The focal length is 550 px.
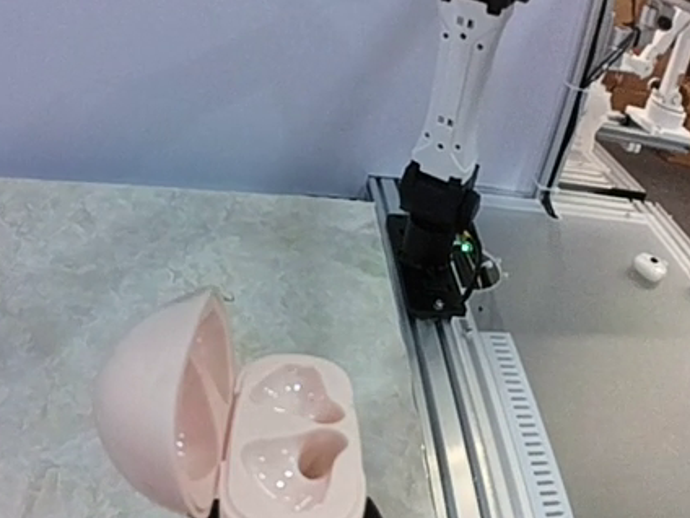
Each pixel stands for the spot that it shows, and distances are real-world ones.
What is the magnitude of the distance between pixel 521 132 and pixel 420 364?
447 millimetres

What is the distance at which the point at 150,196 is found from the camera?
736 millimetres

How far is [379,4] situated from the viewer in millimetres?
693

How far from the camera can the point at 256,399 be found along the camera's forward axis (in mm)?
85

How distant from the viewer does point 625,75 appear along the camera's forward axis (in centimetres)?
118.3

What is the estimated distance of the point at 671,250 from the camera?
82.8cm

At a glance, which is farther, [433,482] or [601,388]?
[601,388]

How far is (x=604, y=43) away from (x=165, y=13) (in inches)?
24.98

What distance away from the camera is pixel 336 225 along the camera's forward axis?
2.422 feet

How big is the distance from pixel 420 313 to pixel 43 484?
418 millimetres

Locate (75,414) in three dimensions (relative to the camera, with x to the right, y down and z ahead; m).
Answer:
(-0.236, 0.141, 0.439)

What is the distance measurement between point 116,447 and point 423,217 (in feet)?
1.872

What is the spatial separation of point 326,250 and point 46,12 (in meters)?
0.518

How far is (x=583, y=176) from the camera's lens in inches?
39.12

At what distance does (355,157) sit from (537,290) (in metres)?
0.334

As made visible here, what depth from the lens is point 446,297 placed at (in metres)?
0.630

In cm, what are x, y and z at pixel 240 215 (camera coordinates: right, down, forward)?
(-13.9, -5.7, 72.5)

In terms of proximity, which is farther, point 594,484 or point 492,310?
point 492,310

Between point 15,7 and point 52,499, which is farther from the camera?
point 15,7

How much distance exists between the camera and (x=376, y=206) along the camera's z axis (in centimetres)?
79.8

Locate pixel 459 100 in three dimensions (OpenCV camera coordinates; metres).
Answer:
(0.114, -0.154, 0.522)

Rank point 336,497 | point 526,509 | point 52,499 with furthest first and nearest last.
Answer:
point 526,509 > point 52,499 > point 336,497

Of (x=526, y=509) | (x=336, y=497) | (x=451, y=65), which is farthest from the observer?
(x=451, y=65)
